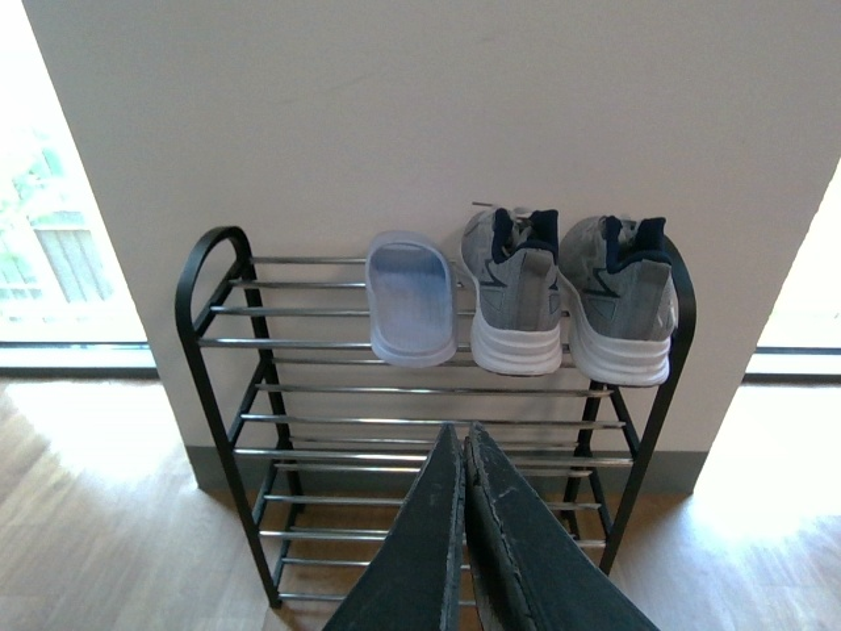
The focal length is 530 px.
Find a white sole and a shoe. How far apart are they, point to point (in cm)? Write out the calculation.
White sole: at (609, 360), depth ≈ 43.2 cm
Shoe: at (614, 263), depth ≈ 44.2 cm
Offset across the image ≈ 8.2 cm
Depth offset = 44.2 − 43.2 = 1.0 cm
Straight-line distance = √(offset across the image² + depth offset²) = √(8.2² + 1.0²) = 8.3 cm
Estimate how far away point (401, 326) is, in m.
0.498
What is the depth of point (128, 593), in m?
0.839
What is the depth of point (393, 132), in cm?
58.1
